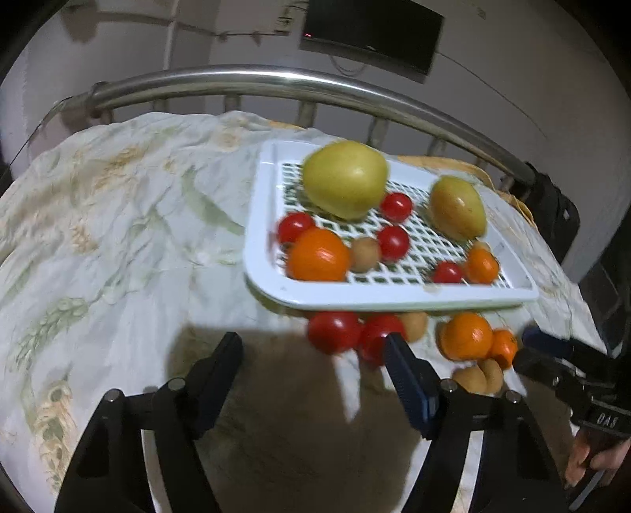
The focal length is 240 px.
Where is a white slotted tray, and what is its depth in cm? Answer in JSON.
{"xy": [397, 287], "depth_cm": 13.8}
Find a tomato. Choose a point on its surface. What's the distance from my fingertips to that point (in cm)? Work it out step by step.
Where the fingertips would meet: at (311, 335), depth ~ 13.1 cm
Tomato: at (331, 332), depth ~ 12.7 cm
Forward = object depth - fingertip depth = 12.7 - 13.1 = -0.4 cm
Right of the fingertips ~ 1.1 cm
Down from the fingertips ~ -0.3 cm
Total distance = sqrt(forward**2 + right**2 + down**2) = sqrt((-0.4)**2 + 1.1**2 + (-0.3)**2) = 1.2 cm
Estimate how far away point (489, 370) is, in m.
0.127
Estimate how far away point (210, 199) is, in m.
0.206
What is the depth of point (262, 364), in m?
0.121
